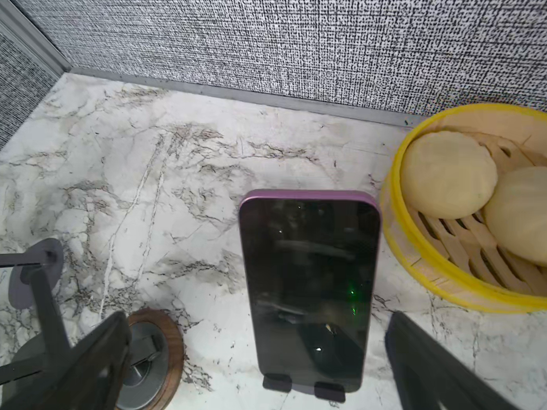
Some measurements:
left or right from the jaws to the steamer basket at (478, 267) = right
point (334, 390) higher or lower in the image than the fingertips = lower
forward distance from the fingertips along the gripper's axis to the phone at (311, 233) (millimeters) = 45
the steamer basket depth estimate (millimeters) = 219
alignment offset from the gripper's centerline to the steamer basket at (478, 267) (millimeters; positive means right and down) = [180, 71]
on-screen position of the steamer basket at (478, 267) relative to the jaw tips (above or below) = above
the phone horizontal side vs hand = right
